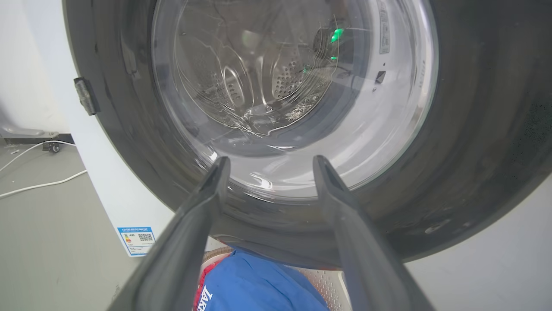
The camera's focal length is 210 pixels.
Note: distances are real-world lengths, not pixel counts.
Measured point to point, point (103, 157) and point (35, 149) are 90.9 centimetres apart.
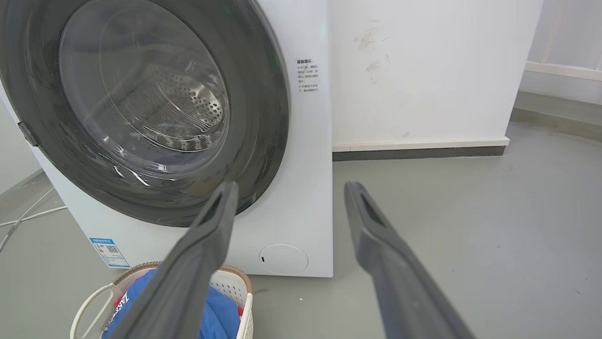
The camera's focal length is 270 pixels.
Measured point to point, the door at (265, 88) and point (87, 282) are 77.5 centimetres apart.
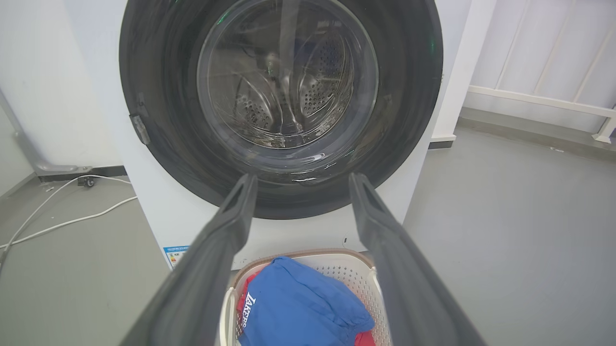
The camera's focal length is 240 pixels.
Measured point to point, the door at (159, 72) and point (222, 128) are 13.1 centimetres apart.
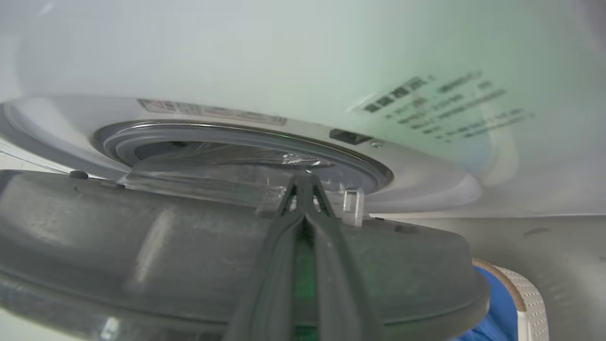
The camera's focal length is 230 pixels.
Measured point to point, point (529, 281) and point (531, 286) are 1.7 centimetres apart.
